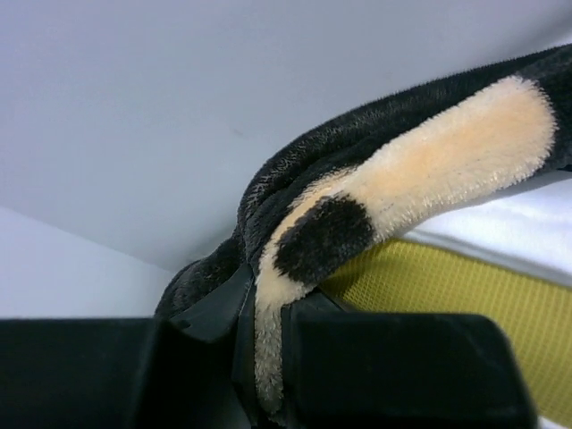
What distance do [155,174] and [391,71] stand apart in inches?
17.75

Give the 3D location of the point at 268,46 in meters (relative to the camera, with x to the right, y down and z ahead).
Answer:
(-0.024, -0.255, 0.506)

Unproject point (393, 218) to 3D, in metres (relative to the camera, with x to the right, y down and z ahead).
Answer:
(0.029, -0.001, 0.094)

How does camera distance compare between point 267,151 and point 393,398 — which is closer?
point 393,398

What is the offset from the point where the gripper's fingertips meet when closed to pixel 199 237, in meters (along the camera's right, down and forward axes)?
(-0.174, 0.014, 0.592)

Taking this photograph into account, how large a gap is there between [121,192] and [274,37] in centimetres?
34.4

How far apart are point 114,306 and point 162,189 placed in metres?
0.248

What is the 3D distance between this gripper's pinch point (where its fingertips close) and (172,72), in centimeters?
42.3

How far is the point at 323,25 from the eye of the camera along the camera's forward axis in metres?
0.517

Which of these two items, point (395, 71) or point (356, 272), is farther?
point (395, 71)

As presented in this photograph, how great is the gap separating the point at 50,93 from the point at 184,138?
0.597ft

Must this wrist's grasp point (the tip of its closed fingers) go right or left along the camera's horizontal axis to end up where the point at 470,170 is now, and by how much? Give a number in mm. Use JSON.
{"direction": "right", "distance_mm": 55}

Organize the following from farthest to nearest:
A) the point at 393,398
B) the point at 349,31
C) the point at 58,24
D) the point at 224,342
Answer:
the point at 349,31, the point at 58,24, the point at 224,342, the point at 393,398

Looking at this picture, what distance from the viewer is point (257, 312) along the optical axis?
0.311 feet

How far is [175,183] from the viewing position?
0.614 metres

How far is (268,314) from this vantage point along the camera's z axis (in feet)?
0.305

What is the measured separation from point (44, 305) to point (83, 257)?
0.123 m

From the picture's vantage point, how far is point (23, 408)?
0.031 m

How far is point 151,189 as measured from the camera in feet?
1.971

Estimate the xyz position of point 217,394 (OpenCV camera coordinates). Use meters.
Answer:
(-0.012, 0.031, 0.064)

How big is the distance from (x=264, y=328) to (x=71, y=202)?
574 mm

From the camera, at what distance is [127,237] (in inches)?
25.85

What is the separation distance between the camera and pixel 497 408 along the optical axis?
30 millimetres

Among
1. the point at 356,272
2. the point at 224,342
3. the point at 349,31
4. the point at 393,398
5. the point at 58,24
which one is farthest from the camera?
the point at 349,31

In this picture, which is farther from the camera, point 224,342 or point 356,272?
point 356,272

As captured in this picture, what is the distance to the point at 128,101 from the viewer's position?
48.0cm

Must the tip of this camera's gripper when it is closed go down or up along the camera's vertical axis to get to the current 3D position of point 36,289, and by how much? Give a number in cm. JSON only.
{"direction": "down", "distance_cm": 8.8}
